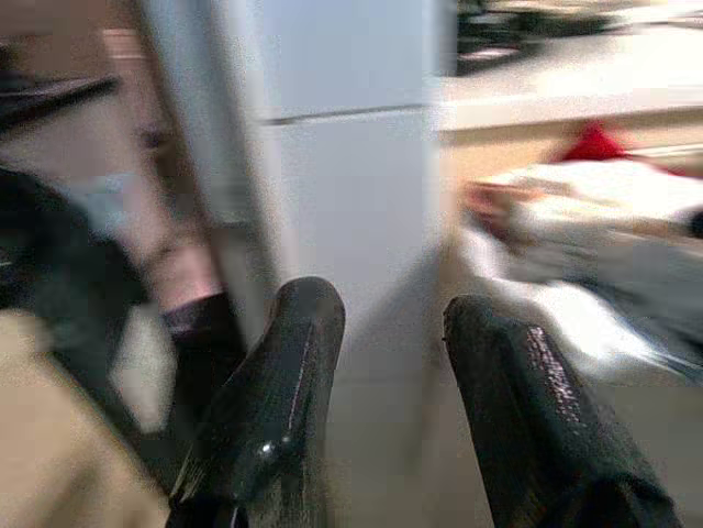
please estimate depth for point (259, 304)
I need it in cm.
41.3
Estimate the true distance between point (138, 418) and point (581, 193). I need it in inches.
14.4
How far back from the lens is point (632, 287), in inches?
12.6
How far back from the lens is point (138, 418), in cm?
23.7
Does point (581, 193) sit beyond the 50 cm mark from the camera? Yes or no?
no
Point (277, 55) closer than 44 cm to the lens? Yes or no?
yes
